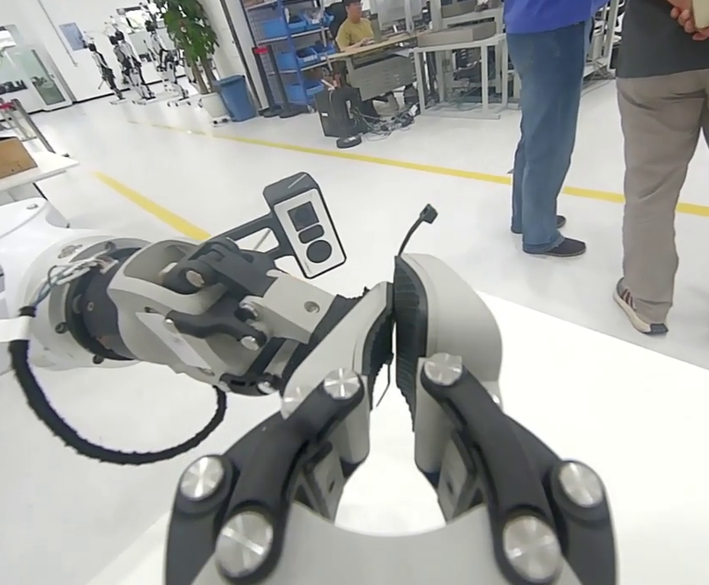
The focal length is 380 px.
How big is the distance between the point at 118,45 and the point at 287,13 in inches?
121.39

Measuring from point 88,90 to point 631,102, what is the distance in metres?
7.50

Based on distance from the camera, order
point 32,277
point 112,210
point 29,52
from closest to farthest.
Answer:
point 32,277
point 112,210
point 29,52

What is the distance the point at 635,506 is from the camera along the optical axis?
30.0 centimetres

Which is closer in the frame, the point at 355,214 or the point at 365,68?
the point at 355,214

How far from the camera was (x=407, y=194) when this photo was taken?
249.7 cm

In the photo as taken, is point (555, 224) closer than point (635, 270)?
No

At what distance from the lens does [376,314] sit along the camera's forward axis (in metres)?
0.11

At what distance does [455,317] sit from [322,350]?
36mm

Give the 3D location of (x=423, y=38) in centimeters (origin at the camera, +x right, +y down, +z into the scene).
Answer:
(69.9, -250.1, 353.9)

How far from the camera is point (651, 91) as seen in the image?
0.84 m

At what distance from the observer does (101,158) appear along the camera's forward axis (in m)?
4.82

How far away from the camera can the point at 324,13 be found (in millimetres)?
4347

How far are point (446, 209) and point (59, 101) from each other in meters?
6.74

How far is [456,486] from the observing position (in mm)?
80

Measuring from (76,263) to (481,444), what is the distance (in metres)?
0.22

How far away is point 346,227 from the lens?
229.7 centimetres

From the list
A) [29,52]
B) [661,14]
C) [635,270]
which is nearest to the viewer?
[661,14]

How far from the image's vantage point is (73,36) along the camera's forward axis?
5749 mm

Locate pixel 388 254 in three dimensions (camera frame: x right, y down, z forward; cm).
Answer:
(19.2, -20.5, 196.8)

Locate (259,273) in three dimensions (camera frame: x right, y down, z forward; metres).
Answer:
(-0.038, -0.008, 0.162)

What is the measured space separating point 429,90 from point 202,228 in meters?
2.80
